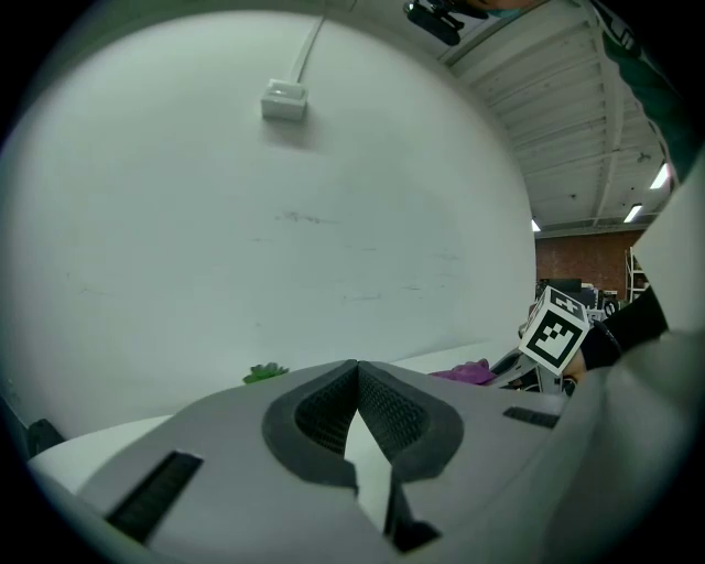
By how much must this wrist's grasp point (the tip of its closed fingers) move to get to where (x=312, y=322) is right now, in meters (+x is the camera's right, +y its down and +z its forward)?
(-0.085, 0.024, 0.183)

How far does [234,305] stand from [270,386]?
0.748 feet

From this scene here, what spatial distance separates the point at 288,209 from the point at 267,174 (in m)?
0.08

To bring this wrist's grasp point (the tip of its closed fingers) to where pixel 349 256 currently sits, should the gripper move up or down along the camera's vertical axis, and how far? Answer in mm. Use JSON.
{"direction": "up", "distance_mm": 100}

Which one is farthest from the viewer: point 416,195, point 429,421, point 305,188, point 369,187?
point 416,195

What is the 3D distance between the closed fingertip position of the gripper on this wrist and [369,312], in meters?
0.23

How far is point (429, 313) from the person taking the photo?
416mm

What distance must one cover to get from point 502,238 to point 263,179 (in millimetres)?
986

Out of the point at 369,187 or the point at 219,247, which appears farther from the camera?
the point at 369,187

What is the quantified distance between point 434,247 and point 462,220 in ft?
0.62

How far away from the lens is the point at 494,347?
39.1cm

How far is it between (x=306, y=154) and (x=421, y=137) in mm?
389

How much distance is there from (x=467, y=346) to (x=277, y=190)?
0.62 meters

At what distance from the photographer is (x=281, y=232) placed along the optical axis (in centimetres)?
26.8

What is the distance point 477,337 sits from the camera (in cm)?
54.2

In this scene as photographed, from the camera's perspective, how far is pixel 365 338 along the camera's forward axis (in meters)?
0.34

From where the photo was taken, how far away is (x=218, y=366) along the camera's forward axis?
0.731 feet

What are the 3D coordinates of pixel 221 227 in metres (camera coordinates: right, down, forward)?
(-0.219, -0.087, 0.226)

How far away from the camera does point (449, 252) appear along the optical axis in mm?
452

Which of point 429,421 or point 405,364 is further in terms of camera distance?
point 405,364

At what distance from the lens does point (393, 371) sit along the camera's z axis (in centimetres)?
9.2

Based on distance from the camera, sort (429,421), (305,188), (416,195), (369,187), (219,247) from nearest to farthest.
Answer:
1. (429,421)
2. (219,247)
3. (305,188)
4. (369,187)
5. (416,195)

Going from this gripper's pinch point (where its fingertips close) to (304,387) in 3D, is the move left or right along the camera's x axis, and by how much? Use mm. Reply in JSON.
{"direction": "left", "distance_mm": 33}

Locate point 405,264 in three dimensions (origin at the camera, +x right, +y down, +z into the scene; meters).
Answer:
(0.121, -0.035, 0.380)

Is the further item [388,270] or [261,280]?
[388,270]

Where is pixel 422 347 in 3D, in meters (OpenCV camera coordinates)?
(0.182, 0.181, 0.409)

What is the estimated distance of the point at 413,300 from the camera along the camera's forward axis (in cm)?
39.2
